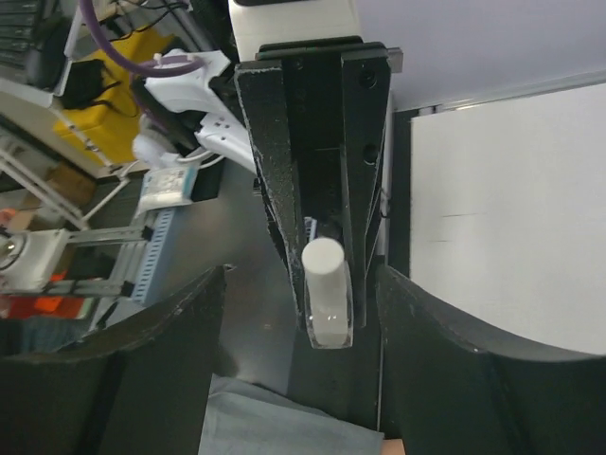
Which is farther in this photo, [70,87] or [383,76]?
[70,87]

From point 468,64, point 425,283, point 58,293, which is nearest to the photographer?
point 425,283

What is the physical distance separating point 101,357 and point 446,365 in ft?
0.219

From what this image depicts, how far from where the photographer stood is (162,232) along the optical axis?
77.8 cm

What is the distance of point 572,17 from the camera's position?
0.543 metres

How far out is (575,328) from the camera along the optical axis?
1.376 ft

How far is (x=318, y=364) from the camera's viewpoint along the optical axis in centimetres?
51.5

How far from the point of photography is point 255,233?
672mm

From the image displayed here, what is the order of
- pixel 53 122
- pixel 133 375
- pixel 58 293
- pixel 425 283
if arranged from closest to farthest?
pixel 133 375
pixel 425 283
pixel 58 293
pixel 53 122

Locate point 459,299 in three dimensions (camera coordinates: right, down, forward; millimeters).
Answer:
(205, 88, 485)

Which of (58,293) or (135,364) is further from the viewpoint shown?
(58,293)

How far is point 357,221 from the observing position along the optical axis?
17.1 centimetres

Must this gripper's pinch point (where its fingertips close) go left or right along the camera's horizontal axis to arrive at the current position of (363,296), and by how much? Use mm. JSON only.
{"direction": "right", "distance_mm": 29}

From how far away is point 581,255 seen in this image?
1.478 feet

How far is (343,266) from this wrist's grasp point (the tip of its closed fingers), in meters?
0.020

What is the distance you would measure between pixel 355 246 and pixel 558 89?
61.6 cm

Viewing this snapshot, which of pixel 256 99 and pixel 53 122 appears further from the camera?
pixel 53 122

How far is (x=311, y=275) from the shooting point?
0.453 feet

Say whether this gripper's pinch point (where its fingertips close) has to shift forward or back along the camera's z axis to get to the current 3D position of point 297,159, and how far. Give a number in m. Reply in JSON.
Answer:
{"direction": "forward", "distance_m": 0.049}

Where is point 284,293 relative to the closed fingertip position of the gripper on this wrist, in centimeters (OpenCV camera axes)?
(-3.0, 8.0, 44.1)

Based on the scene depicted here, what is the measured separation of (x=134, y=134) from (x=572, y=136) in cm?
225.2

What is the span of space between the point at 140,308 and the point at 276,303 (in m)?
0.283

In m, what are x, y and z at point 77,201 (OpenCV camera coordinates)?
(-1.484, -0.200, 2.397)

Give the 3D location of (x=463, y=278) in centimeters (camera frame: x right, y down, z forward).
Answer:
(21.5, 6.2, 49.5)

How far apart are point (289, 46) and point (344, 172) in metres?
0.062

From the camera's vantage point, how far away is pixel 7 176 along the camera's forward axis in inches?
91.43

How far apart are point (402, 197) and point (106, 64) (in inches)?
85.32
